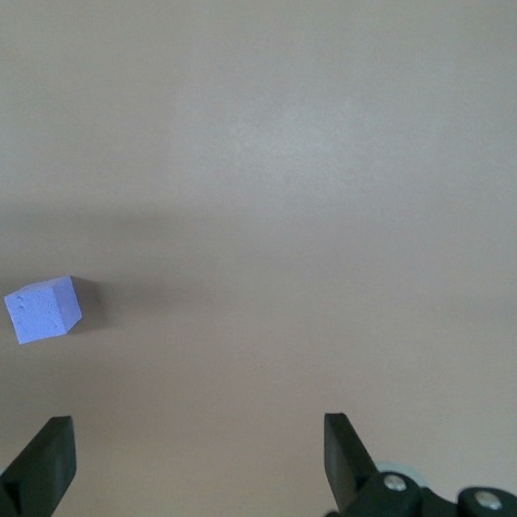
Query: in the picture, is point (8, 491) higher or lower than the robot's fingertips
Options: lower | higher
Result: lower
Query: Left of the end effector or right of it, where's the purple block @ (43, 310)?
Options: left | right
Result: left
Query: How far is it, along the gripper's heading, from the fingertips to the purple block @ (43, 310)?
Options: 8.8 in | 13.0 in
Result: 13.0 in
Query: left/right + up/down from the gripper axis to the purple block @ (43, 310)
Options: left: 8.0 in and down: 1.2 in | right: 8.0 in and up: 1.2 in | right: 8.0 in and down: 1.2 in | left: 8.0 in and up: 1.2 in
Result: left: 8.0 in and down: 1.2 in
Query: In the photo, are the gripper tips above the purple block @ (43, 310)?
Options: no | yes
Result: no
